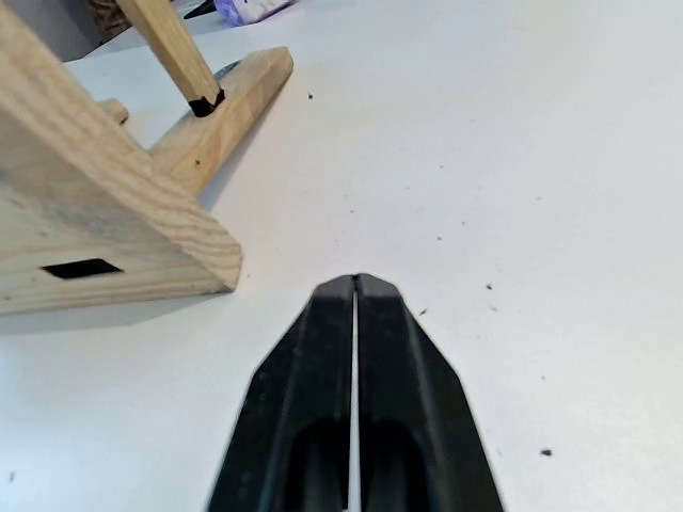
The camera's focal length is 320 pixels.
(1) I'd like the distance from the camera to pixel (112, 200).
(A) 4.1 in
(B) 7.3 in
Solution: (A)
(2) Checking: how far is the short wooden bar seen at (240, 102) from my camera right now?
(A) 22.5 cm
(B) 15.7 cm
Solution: (A)
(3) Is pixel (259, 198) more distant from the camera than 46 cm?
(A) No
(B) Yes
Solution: (A)
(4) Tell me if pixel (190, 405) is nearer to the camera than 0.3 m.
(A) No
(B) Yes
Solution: (B)
